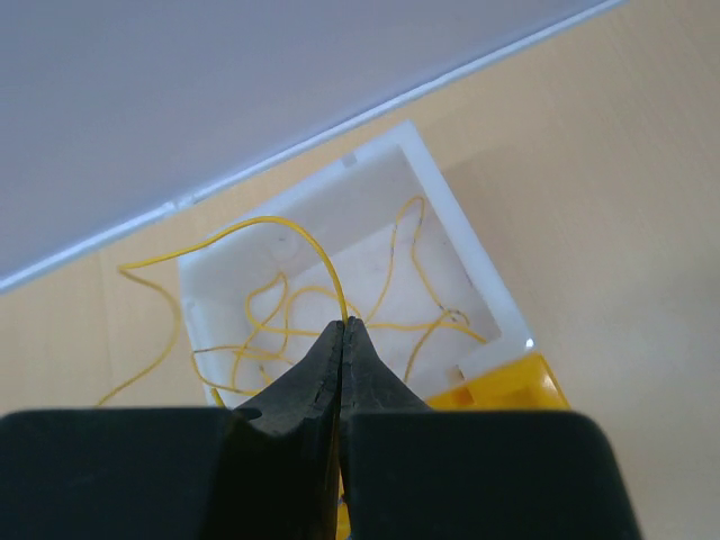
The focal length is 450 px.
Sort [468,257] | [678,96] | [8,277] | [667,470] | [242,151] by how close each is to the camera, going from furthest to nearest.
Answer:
[8,277]
[242,151]
[678,96]
[667,470]
[468,257]

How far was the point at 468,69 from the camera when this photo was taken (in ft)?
0.978

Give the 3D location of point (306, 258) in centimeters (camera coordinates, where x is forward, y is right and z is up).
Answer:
(28.1, -3.5, 0.9)

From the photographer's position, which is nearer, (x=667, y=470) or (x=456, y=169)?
(x=667, y=470)

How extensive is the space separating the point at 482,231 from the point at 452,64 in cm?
12.1

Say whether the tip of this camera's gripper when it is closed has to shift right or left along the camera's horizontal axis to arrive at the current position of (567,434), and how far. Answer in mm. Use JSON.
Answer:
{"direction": "right", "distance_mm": 20}

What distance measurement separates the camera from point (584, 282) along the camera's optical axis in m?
0.247

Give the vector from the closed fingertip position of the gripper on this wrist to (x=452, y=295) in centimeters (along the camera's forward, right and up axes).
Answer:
(11.5, 5.9, 0.6)

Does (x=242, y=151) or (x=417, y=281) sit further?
(x=242, y=151)

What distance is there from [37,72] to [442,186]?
0.687 ft

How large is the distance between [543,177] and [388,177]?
0.102m

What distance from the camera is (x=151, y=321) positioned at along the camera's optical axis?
0.332 metres

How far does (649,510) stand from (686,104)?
22.0 centimetres

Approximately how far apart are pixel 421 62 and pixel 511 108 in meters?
0.066

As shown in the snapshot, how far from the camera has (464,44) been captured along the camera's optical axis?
11.28 inches

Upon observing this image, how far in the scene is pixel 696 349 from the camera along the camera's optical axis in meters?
0.224

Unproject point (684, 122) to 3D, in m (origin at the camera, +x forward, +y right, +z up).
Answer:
(0.249, 0.183, 0.086)

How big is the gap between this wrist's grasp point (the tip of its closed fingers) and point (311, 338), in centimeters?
14.1

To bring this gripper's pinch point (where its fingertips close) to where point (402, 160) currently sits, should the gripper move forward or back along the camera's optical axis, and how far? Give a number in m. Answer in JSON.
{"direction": "forward", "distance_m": 0.074}

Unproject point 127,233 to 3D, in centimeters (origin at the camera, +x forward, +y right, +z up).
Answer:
(36.0, -19.1, 3.2)

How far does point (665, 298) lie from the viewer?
233 millimetres

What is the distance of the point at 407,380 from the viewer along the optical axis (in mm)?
261

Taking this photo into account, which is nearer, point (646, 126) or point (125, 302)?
point (646, 126)

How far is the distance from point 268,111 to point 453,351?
19.5cm

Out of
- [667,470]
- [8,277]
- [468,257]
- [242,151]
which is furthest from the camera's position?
[8,277]

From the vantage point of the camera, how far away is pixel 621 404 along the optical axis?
22.8 centimetres

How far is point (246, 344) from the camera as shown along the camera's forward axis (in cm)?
28.7
